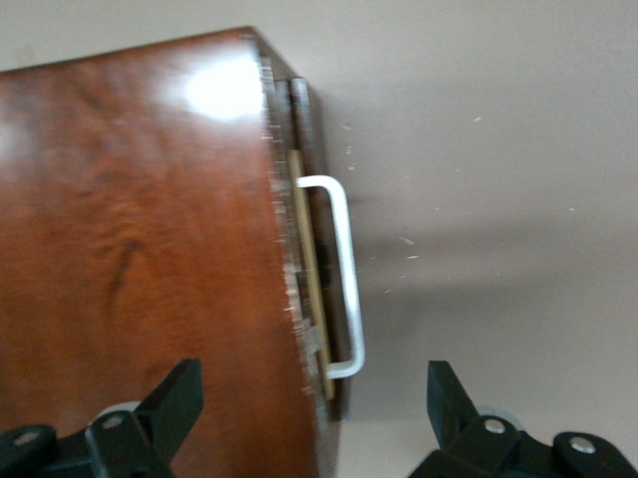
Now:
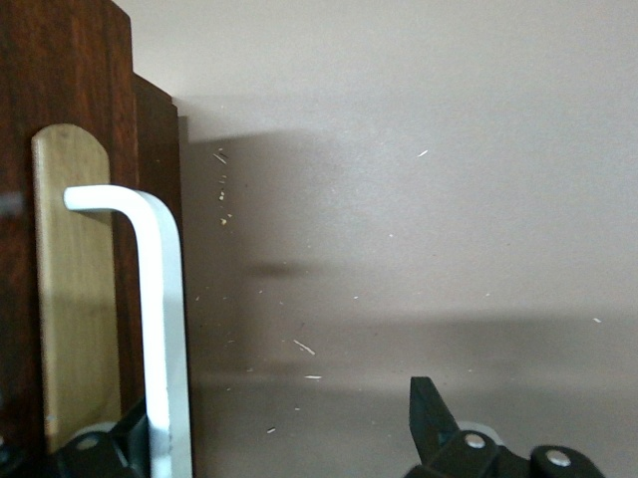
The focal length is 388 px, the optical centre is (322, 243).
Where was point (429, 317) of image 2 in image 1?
[477, 217]
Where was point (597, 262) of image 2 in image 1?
[569, 180]
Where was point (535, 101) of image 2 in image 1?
[542, 87]
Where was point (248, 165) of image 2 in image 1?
[365, 131]
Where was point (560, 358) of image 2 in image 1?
[547, 233]
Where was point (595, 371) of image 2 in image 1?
[564, 238]
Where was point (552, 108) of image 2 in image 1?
[551, 91]
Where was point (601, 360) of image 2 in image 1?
[567, 232]
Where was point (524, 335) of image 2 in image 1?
[529, 222]
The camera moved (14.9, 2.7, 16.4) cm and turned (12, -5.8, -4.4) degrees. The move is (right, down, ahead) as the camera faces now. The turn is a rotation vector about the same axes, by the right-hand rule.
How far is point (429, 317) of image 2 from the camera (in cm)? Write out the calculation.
In image 1: (477, 217)
Lens distortion: small
Corrected for the turn = (477, 217) rotated by (-12, 5.8, 4.4) degrees = (525, 314)
Parallax in x = 525 − 429 = 96 px
Pixels from centre = 525 − 322 = 203 px
Depth = (focal length × move right − pixels from centre × move ahead) ÷ parallax = (388 × 14.9 − 203 × 16.4) ÷ 96 = (5781.2 − 3329.2) ÷ 96 = 2452 ÷ 96 = 25.5 cm
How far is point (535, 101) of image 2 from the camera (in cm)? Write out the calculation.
In image 1: (542, 87)
Lens distortion: small
Corrected for the turn = (542, 87) rotated by (-12, 5.8, 4.4) degrees = (591, 187)
Parallax in y = 187 − 101 = 86 px
Pixels from centre = 187 − 243 = -56 px
Depth = (focal length × move down − pixels from centre × move ahead) ÷ parallax = (388 × 2.7 − (-56) × 16.4) ÷ 86 = (1047.6 − (-918.4)) ÷ 86 = 1966 ÷ 86 = 22.9 cm
